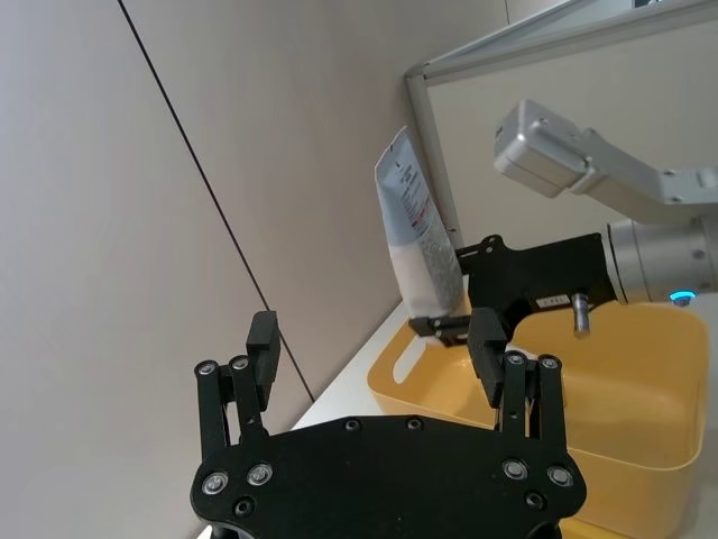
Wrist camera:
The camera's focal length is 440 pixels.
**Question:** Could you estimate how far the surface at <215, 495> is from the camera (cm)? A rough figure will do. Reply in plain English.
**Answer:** Looking through the camera, the surface at <215, 495> is about 11 centimeters away.

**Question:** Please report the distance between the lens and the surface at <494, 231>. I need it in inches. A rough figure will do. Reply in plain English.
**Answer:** The camera is separated from the surface at <494, 231> by 32 inches.

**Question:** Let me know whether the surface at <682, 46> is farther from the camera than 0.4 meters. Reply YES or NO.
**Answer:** YES.

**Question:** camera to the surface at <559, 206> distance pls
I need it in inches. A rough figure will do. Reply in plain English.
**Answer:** From the viewpoint of this photo, the surface at <559, 206> is 28 inches away.

